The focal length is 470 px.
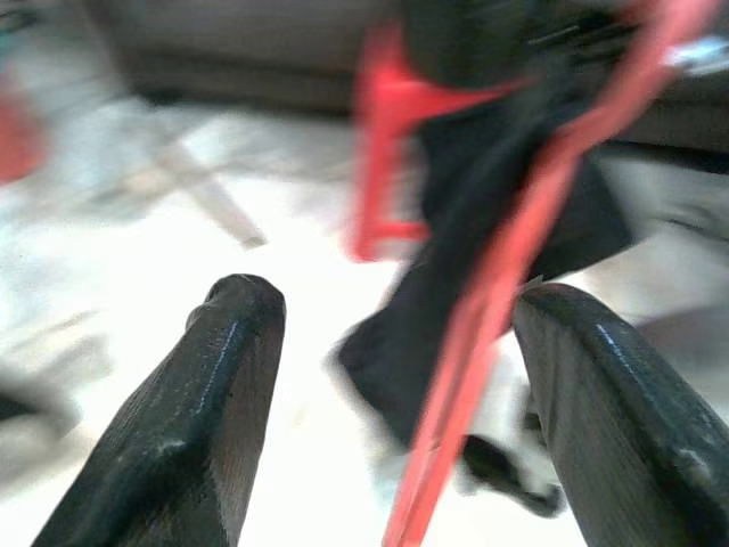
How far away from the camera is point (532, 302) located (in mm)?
96

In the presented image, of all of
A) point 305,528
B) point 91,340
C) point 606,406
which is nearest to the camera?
point 606,406

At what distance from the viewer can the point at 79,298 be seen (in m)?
0.98

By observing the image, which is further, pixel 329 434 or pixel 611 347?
pixel 329 434

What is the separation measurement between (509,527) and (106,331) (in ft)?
2.79

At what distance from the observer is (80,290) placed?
0.99m

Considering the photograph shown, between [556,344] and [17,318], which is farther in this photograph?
[17,318]

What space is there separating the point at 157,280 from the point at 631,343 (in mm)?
1046

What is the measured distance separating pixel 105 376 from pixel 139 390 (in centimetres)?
98.0

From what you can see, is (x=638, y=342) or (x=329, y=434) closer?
(x=638, y=342)

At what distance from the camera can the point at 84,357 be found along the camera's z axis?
3.013 feet

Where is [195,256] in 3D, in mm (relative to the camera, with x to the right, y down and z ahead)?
(-381, -42, 1021)

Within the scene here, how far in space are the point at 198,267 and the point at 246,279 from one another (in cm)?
97.3

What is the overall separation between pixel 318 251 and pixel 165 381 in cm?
96.7

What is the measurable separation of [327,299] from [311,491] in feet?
1.20

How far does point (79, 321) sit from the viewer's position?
0.95 m

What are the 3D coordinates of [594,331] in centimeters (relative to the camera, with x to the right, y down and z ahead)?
(3.7, 0.9, 7.5)

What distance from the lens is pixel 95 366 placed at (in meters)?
0.91

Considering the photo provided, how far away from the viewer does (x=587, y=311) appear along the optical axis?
8.1cm

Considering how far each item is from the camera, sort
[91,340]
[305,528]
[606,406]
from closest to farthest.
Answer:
[606,406]
[305,528]
[91,340]

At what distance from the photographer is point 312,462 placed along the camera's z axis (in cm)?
83.0

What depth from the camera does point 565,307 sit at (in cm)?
8.5

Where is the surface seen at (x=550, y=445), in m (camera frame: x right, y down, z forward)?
(0.034, 0.032, 0.087)
